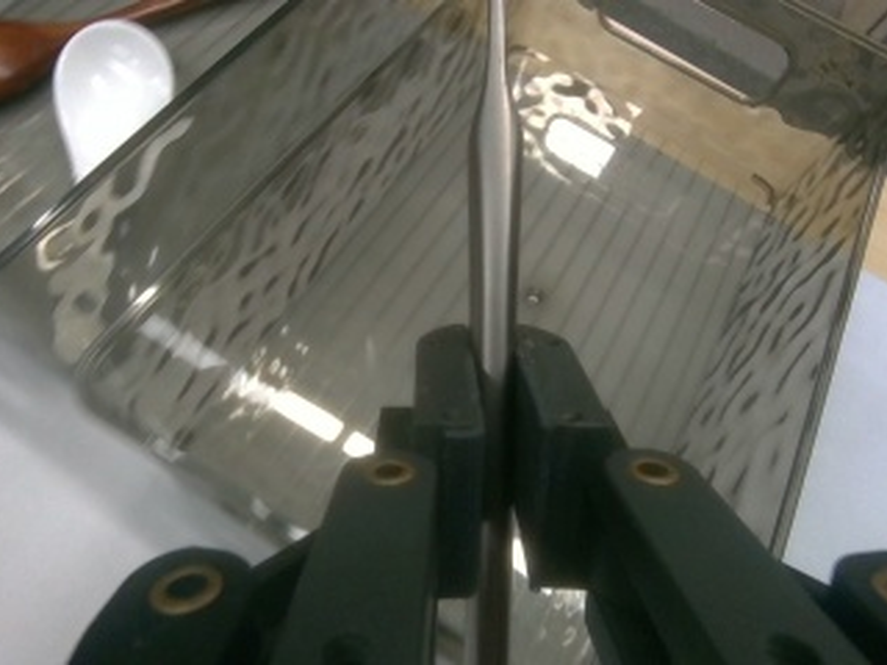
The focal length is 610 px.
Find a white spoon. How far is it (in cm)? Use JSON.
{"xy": [115, 70], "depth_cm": 22.9}
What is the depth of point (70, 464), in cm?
19.1
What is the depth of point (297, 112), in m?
0.22
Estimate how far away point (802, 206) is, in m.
0.25
